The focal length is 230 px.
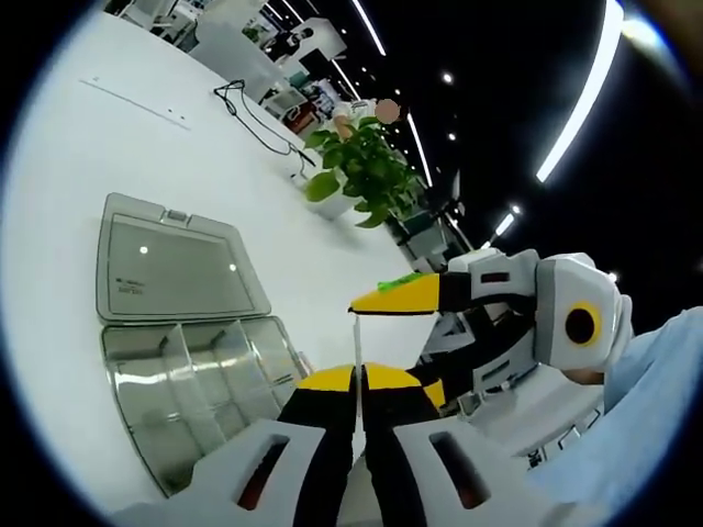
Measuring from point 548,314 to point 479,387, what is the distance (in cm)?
6.6

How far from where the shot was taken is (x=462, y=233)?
210.22 inches

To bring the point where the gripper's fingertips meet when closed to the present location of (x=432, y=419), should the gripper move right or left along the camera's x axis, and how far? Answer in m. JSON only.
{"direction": "right", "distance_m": 0.020}

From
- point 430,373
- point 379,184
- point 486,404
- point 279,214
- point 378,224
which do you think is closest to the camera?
point 430,373

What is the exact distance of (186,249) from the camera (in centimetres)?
17.0

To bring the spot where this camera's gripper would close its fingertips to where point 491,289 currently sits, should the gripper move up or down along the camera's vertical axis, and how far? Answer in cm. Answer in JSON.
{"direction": "up", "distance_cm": 4.2}

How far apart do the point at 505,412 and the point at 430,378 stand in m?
2.400

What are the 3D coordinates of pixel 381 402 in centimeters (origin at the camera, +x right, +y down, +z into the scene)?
(0.9, 5.1, 7.2)

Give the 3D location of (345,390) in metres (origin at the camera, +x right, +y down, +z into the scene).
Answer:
(-0.005, 0.051, 0.082)

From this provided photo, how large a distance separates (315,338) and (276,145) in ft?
2.127

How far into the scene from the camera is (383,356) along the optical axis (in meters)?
0.447

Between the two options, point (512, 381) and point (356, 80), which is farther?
point (356, 80)

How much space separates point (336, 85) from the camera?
13.293ft

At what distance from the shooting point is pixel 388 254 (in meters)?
1.200

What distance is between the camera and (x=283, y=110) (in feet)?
7.521

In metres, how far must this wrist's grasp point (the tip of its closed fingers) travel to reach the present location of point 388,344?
0.416

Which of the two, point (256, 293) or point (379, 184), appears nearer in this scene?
point (256, 293)

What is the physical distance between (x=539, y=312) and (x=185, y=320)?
0.243 metres

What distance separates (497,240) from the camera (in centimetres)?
459.5

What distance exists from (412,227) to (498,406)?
2072 mm

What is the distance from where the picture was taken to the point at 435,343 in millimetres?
1300

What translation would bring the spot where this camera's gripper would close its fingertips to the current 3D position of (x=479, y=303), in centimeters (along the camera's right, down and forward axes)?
(6.9, -3.4, 0.7)

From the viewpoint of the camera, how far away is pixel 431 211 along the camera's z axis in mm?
1970

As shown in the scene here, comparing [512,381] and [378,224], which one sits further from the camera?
[512,381]

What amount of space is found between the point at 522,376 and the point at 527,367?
291.3 centimetres

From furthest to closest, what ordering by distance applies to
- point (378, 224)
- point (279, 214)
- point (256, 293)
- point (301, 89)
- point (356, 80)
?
1. point (356, 80)
2. point (301, 89)
3. point (378, 224)
4. point (279, 214)
5. point (256, 293)

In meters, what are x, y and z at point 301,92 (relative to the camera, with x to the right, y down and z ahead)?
(-0.869, -2.651, 2.848)
